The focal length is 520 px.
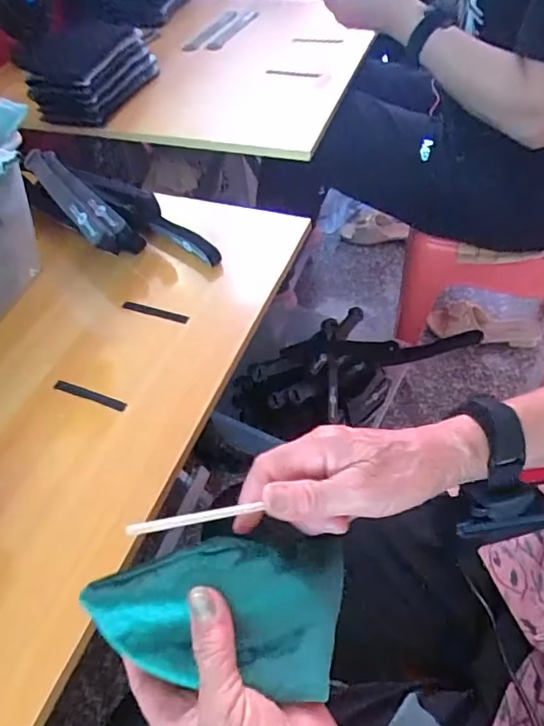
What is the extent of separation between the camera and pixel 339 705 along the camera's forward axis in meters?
0.380

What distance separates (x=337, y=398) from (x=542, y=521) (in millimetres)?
538

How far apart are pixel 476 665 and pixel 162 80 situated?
33.62 inches

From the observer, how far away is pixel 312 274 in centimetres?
127.6

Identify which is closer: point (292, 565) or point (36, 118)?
point (292, 565)

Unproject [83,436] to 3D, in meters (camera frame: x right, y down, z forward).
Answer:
(-0.157, 0.061, 0.430)

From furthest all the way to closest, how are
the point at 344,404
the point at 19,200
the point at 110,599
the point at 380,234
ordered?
1. the point at 380,234
2. the point at 344,404
3. the point at 19,200
4. the point at 110,599

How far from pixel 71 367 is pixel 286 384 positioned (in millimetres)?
431

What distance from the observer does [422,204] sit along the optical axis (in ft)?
2.829

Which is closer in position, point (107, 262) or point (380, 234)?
point (107, 262)

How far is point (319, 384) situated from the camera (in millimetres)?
868

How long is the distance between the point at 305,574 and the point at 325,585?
0.013 m

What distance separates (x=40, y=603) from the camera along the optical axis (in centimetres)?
35.3

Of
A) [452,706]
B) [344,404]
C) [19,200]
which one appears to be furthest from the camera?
[344,404]

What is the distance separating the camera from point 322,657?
28.5 cm

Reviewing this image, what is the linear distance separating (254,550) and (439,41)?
618mm

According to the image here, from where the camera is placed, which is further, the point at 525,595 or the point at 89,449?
the point at 89,449

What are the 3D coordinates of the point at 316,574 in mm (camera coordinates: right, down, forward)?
(27, 126, 310)

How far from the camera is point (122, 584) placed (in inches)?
11.74

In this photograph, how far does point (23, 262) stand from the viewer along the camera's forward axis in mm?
541

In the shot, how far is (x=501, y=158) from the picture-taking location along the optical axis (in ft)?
2.584

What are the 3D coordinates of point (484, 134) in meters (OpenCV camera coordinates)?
(0.302, -0.325, 0.739)

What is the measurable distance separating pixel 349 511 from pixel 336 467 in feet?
0.086
